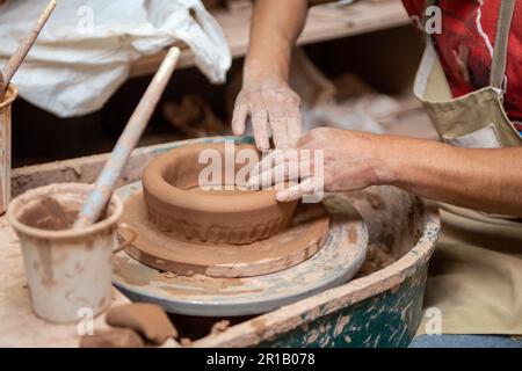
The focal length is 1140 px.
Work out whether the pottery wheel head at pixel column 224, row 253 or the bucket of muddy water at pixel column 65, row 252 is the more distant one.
the pottery wheel head
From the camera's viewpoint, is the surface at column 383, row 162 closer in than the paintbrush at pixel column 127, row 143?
no
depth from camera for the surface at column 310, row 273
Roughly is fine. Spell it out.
four feet
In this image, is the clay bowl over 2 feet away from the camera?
yes
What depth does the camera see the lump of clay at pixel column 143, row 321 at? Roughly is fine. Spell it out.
four feet
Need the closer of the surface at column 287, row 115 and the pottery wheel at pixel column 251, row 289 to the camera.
the pottery wheel at pixel column 251, row 289
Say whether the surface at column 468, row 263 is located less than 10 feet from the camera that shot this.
yes
